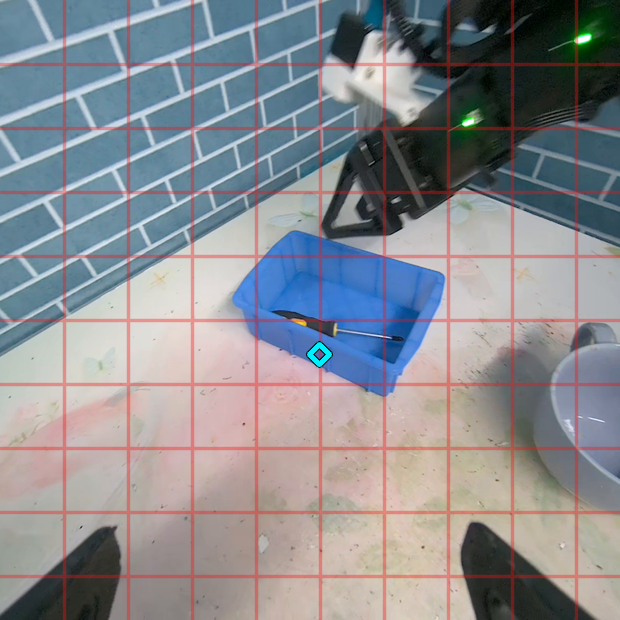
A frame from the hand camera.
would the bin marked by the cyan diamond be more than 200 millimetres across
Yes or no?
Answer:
no
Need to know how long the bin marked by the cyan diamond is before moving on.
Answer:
200 millimetres
